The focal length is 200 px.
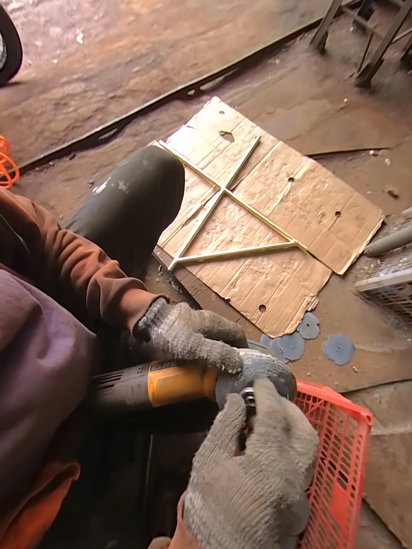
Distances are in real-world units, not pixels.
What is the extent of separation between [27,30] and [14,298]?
1.631 metres

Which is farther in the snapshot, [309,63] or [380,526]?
[309,63]

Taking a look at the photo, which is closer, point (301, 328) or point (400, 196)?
point (301, 328)

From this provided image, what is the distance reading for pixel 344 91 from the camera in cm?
85.5

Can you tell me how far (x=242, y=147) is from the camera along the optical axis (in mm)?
785

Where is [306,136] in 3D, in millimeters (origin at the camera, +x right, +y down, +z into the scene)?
(404, -551, 814)

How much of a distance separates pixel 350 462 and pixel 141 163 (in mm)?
783

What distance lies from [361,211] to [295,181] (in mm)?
264

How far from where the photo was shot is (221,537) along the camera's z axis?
15.1 cm

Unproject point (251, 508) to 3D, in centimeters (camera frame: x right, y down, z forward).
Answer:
(3.4, 17.7, 15.4)

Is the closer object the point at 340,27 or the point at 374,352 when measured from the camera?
the point at 374,352

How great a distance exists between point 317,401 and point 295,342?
16.1 centimetres

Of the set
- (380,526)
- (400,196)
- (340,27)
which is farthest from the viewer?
(340,27)

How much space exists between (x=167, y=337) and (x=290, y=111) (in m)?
1.035

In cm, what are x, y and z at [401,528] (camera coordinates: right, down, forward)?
(49.3, 64.4, 51.4)

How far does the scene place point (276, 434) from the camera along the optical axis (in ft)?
0.586

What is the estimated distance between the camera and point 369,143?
0.828 m

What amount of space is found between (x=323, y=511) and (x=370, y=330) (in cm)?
49.4

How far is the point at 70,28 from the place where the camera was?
39.75 inches

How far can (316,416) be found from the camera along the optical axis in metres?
0.588

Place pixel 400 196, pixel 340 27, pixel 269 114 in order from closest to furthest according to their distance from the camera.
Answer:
pixel 400 196
pixel 269 114
pixel 340 27

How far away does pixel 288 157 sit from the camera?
787 mm

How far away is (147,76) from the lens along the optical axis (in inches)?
33.47
